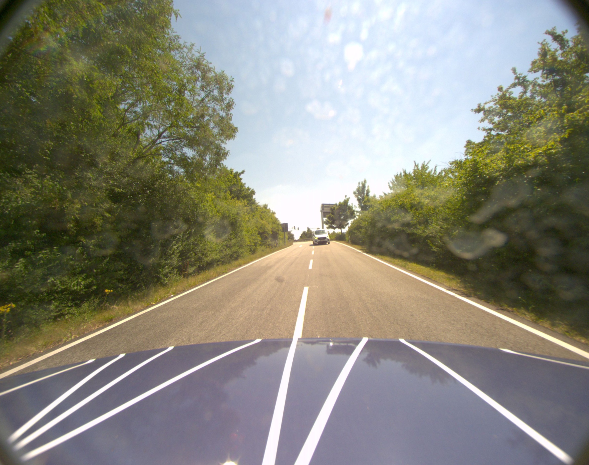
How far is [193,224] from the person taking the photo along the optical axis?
903cm

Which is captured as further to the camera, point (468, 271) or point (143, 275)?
point (468, 271)

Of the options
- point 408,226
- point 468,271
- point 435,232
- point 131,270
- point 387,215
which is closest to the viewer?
point 131,270

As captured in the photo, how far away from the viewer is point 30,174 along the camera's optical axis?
4.73 m

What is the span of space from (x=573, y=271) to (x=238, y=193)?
80.3ft

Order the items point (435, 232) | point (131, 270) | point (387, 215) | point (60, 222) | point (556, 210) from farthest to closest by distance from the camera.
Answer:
point (387, 215), point (435, 232), point (131, 270), point (60, 222), point (556, 210)

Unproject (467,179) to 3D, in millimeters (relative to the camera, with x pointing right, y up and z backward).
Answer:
(5217, 1692, -6293)

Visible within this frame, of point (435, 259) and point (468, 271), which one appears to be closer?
point (468, 271)

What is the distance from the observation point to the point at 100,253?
18.4 ft

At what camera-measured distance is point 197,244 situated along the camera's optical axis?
938cm

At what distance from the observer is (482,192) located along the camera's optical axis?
238 inches

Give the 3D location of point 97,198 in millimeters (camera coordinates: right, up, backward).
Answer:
(-5570, 1013, -5824)

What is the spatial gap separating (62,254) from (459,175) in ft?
36.9

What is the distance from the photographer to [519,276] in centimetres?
635

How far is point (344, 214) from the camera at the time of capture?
120ft

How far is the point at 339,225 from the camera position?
38.2 m

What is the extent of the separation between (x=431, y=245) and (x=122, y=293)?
11.9m

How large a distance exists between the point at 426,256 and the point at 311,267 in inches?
244

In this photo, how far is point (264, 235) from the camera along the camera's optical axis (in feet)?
80.1

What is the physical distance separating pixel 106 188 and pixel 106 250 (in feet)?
6.41

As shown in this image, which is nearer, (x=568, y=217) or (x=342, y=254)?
(x=568, y=217)

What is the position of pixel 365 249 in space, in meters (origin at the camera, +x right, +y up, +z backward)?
(5.86, -1.19, -17.26)

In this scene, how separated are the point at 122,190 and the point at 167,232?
1.89m
